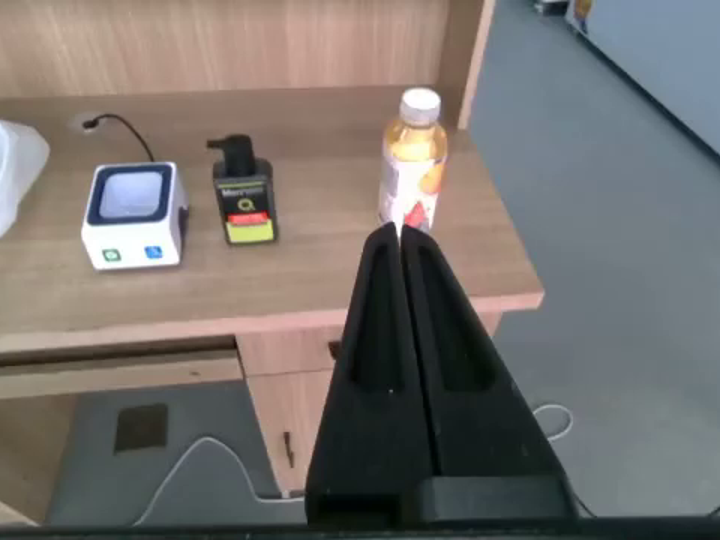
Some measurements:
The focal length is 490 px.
Of the surface at (5, 513) and the surface at (105, 221), which lies nearer to the camera? -> the surface at (105, 221)
Estimate the distance from the camera to the surface at (482, 305). (Unit: millimetres) -> 556 millimeters
What depth does the camera see the surface at (137, 176) at? (Unit: millimetres) -> 546 millimeters
What's the distance from my viewpoint to the surface at (227, 177)? (Unit: millimetres) -> 507 millimeters
